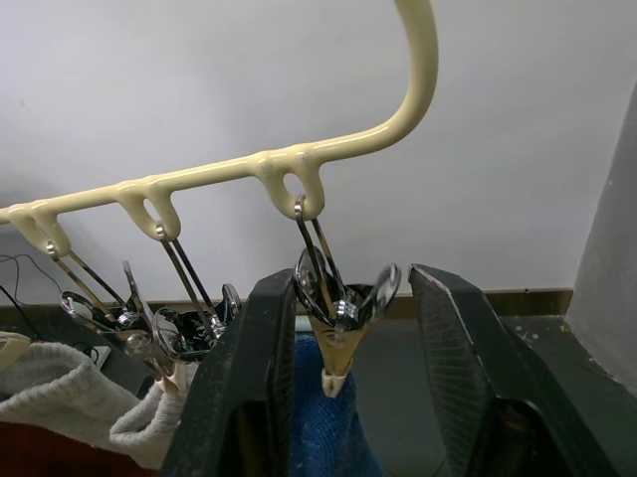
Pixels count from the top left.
### Say the depth of the surface at [475, 305]. In millimeters, please.
approx. 76 mm

### How far from the surface at [257, 321] is the surface at [475, 390] in millimeters?
approx. 41 mm

### quick q: the surface at [479, 381] under 40 mm from the cam?
no

### Estimate how far from the lens the surface at [257, 321] is. In millimeters, please.
approx. 75 mm

### Could you estimate how far the surface at [475, 390] is from the camera in millimeters?
approx. 65 mm

### what is distance between the surface at [475, 305] and the surface at [264, 299]
In millimeters, please.
approx. 43 mm

### Depth estimate for the surface at [506, 338], please. In millimeters, please.
approx. 69 mm

### Camera distance of the surface at [136, 206] in millimeters?
approx. 129 mm

